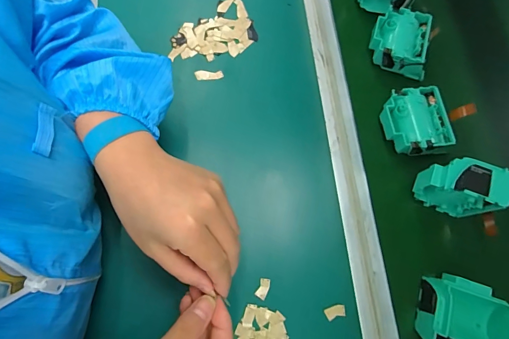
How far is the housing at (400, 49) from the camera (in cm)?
44.3
